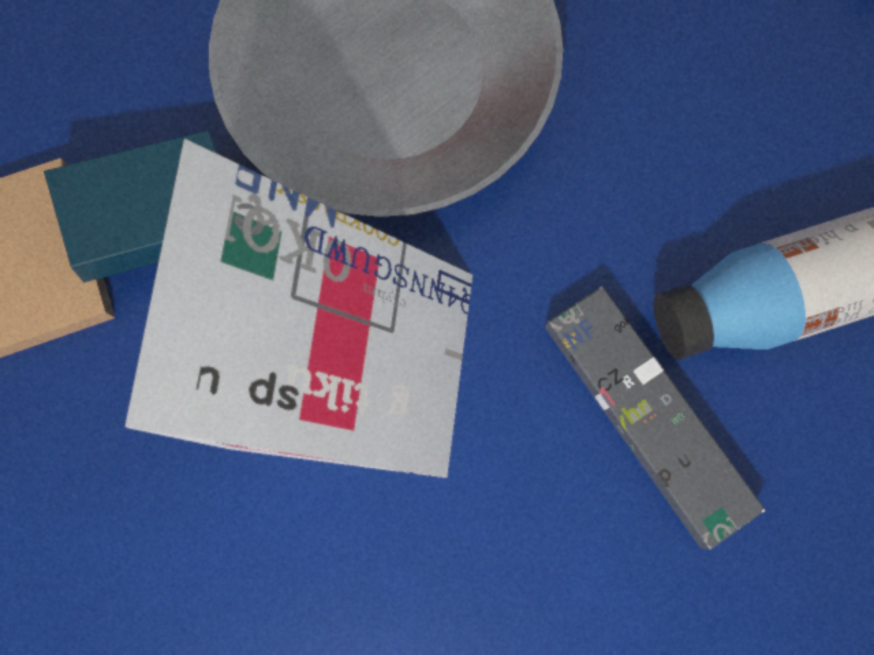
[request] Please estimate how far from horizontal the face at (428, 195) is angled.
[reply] 35 degrees.
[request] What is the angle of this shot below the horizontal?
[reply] 78 degrees.
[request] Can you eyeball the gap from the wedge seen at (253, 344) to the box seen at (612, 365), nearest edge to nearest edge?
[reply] 0.036 meters.
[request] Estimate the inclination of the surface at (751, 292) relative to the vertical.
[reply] 69 degrees.
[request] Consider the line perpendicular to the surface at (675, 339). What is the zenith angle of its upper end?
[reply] 90 degrees.
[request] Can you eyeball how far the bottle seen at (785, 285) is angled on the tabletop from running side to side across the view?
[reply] 18 degrees.
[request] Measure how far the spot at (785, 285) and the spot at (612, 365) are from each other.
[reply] 0.077 meters.
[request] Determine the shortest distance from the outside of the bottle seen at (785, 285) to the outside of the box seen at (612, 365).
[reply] 0.007 meters.
